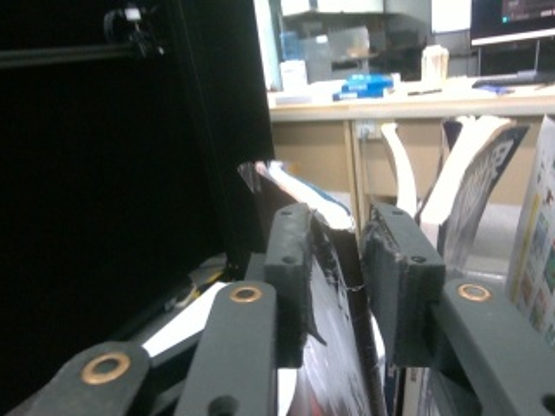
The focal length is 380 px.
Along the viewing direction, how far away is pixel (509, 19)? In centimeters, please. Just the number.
147.9
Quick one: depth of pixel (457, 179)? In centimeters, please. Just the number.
16.0
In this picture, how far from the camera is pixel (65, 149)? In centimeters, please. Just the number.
119.9
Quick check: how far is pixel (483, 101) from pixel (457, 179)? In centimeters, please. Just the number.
132.8
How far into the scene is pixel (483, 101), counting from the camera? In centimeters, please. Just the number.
126.6
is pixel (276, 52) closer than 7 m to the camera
yes
